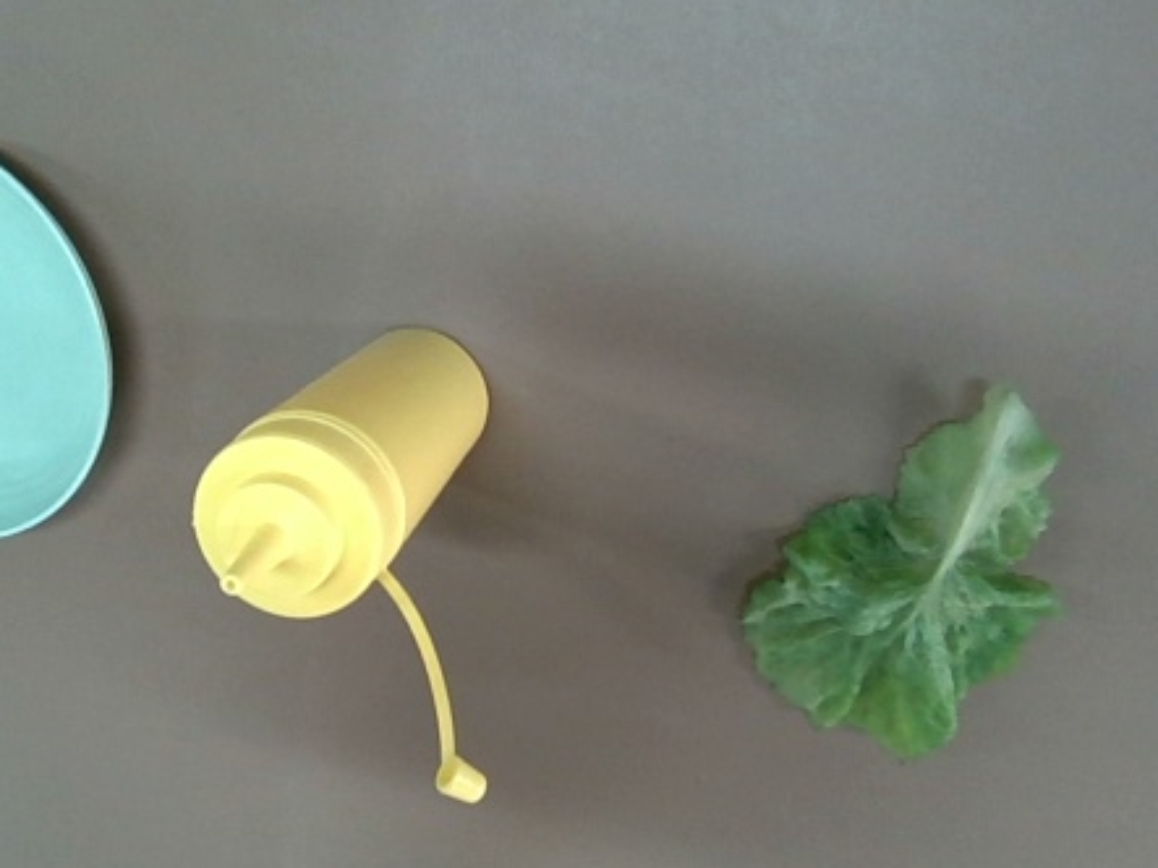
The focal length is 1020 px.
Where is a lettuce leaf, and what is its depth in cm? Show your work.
Position in the image: (910, 600)
Endpoints: (809, 712), (1038, 430)
Apparent size = sqrt((1038 - 809)**2 + (712 - 430)**2) = 363 px
Actual size ~ 15.9 cm
Distance from the camera = focal length * actual size / apparent size = 1020 * 15.9 / 363 = 44.7 cm
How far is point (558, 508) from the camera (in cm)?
46.8
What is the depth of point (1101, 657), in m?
0.446
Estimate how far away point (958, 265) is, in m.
0.396
